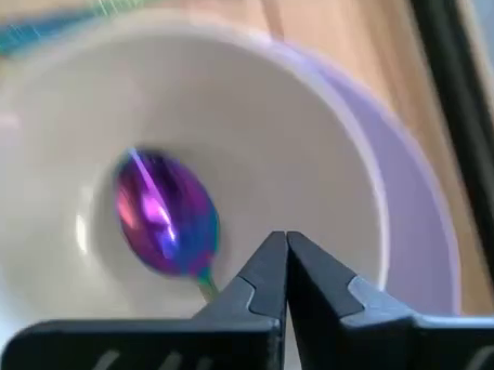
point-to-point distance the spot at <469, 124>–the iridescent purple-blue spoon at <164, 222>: 191 millimetres.
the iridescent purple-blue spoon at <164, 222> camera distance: 170 millimetres.
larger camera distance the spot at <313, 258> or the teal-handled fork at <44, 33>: The teal-handled fork at <44, 33>.
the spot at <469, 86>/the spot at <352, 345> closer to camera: The spot at <352, 345>.
